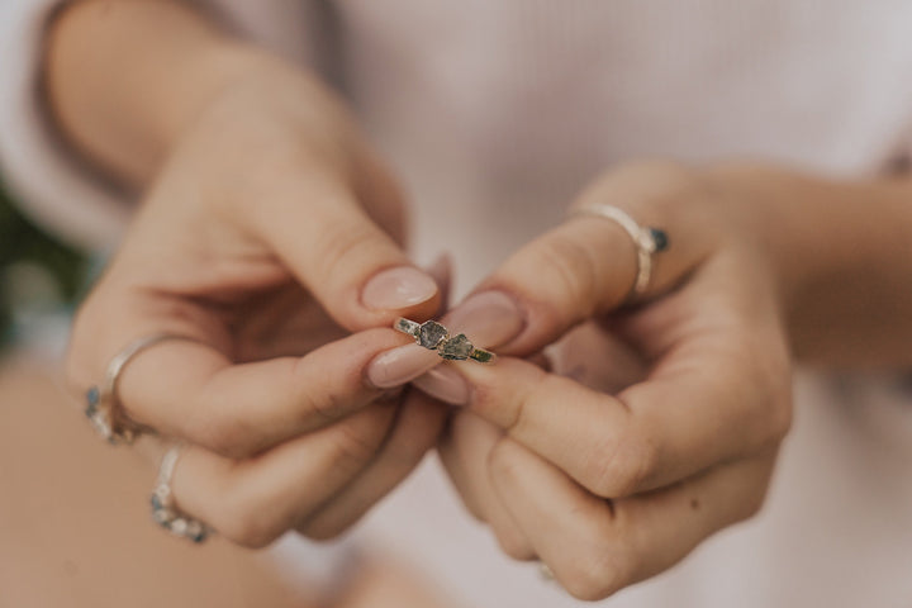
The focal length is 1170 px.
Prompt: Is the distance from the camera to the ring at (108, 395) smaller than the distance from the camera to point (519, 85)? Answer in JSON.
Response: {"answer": true}

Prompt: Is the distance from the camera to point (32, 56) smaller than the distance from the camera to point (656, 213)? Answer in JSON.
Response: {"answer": false}

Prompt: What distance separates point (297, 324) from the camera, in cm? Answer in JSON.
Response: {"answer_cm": 23.2}

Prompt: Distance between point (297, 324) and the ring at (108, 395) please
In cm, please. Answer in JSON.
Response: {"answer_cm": 4.1}

